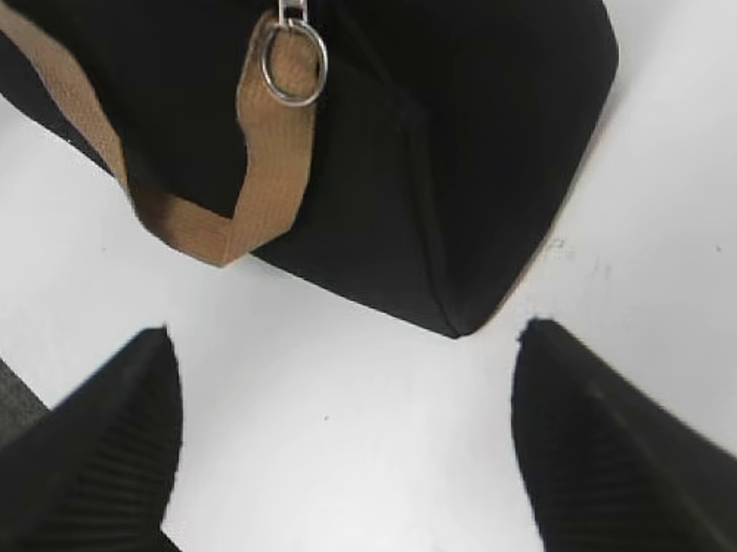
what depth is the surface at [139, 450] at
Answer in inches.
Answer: ~3.9 in
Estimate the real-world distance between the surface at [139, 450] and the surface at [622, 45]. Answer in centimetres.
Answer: ~32.8 cm
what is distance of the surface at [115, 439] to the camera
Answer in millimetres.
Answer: ~91 mm
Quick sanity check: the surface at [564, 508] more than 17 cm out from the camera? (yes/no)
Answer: no
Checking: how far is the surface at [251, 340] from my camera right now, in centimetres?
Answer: ~39.5 cm
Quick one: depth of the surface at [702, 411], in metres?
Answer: ~0.324 m
